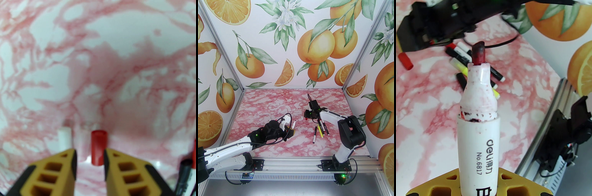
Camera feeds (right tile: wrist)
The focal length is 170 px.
**Question:** What's the distance between the point at x=561, y=125 and the white marker pen seen at x=478, y=137? Measure in centimeters. A rough figure will do. Leave out the unit.
**Answer:** 40

**Question:** What's the distance to the point at x=569, y=152 from the camera position? Measure in centimeters. A rough figure will do. Leave out the unit.
**Answer:** 43

**Question:** Which one's nearer, the white marker pen seen at x=478, y=137 or the point at x=443, y=27?
**Answer:** white marker pen seen at x=478, y=137

**Question:** Distance from the point at x=504, y=25 to the point at x=443, y=27? Measure in centimeters. A rough figure will do. Leave out the unit.
**Answer:** 42

**Question:** Find the distance between the point at x=587, y=100 and the camera. Measure in centimeters. A rough figure will do. Leave out the unit.
**Answer:** 32

**Question:** distance from camera to the point at x=561, y=125? Measure in centimeters. A rough figure will do. Leave out the unit.
**Answer:** 40

